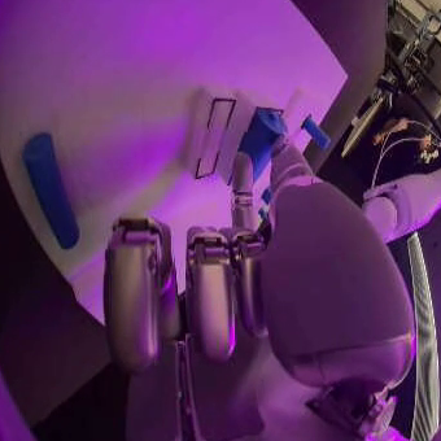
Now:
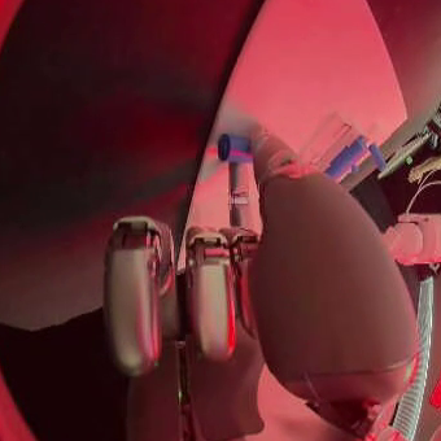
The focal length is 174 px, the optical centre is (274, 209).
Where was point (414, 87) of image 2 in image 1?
[339, 28]
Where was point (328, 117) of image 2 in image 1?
[191, 106]
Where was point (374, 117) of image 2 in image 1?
[289, 82]
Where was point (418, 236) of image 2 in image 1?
[390, 210]
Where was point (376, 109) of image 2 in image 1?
[286, 69]
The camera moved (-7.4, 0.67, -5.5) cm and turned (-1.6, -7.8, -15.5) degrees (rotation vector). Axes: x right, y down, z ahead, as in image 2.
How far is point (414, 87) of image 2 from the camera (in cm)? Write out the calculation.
Match in image 1: (339, 28)
Lens distortion: too large to triangulate
Depth by eye ≈ 18.3 cm
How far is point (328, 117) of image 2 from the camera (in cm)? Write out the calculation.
Match in image 1: (191, 106)
Lens distortion: too large to triangulate
Depth by eye ≈ 15.1 cm
